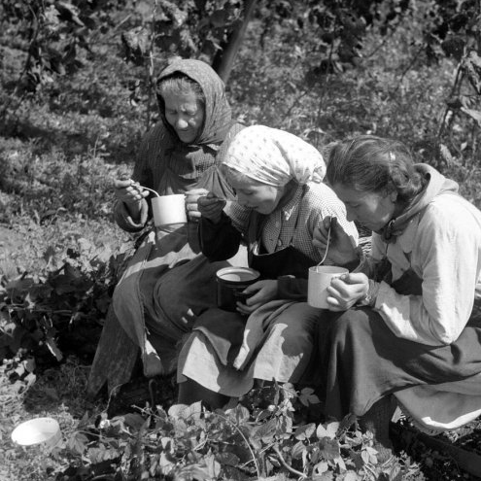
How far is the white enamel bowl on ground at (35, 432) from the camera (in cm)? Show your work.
Edge pixels: (10, 436), (60, 426)
True span ≈ 17.8 cm
Apparent span = √((60 − 10)² + (436 − 426)²) = 51 px
Focal length ≈ 830 px
Depth = focal length × true span ÷ apparent span = 830 × 17.8 ÷ 51 = 289.7 cm
